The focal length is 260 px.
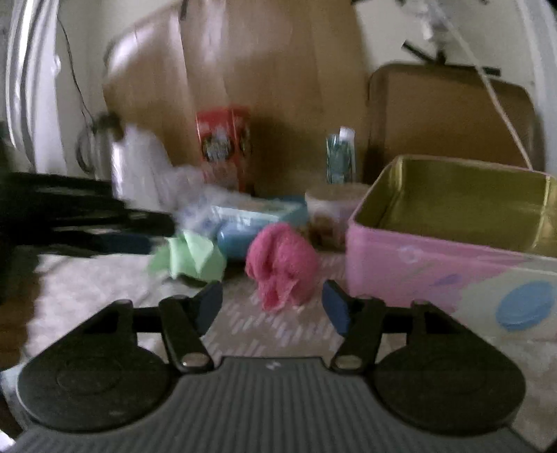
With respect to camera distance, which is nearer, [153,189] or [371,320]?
[371,320]

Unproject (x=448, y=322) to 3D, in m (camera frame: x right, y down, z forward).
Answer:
(0.057, 0.033, 0.065)

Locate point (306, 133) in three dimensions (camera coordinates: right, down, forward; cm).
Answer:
(6.3, -17.0, 47.7)

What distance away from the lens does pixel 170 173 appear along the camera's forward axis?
0.386 metres

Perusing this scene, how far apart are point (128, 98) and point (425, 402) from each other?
0.821 meters

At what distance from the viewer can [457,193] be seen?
331mm

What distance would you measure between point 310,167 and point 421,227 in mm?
255

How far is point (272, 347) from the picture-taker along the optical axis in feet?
0.576

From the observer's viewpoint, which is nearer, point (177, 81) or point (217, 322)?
point (217, 322)

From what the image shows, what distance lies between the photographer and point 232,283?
0.252 metres

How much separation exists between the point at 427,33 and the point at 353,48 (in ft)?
0.478

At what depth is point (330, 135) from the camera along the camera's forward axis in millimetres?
420

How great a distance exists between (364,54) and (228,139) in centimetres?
29.9

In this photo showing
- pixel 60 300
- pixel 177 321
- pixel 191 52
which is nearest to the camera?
pixel 177 321

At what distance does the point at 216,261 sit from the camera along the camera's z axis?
0.825 feet

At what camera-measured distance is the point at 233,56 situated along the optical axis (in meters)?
0.454

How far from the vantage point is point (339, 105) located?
429 mm

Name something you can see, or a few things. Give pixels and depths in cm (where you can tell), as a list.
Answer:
- pink tin box (435,265)
- paper cup (334,213): 26.9 cm
- green cloth (195,258): 25.0 cm
- red box (223,146): 44.7 cm
- fluffy pink cloth (282,267)
- small carton (341,155): 41.5 cm
